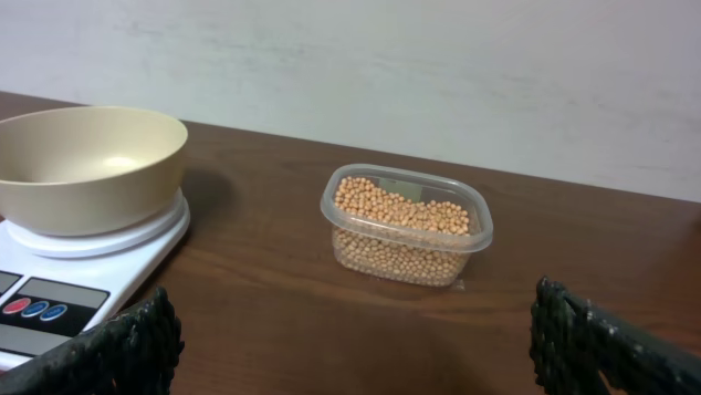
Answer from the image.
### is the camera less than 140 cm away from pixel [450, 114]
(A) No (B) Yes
B

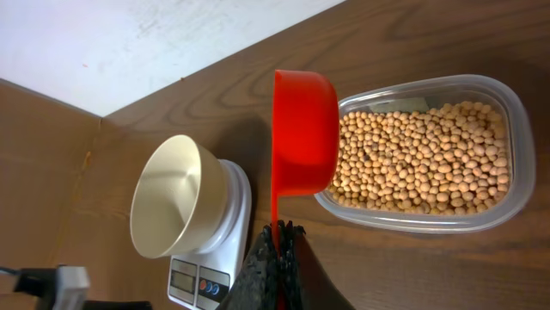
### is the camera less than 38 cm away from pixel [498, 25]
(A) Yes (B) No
A

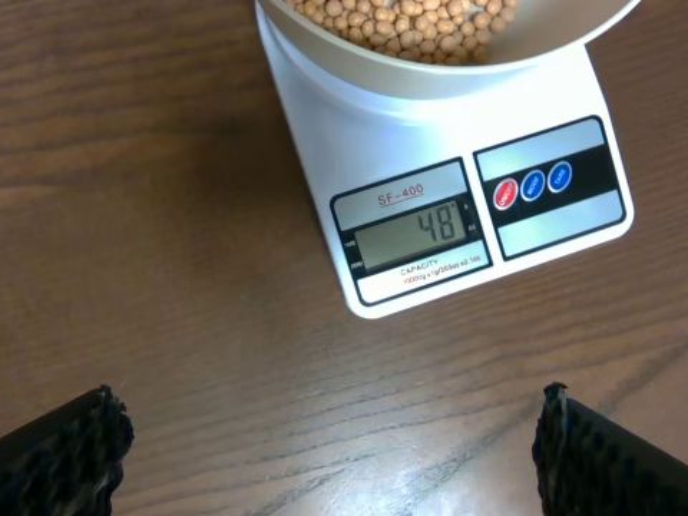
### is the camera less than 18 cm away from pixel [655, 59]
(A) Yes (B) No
B

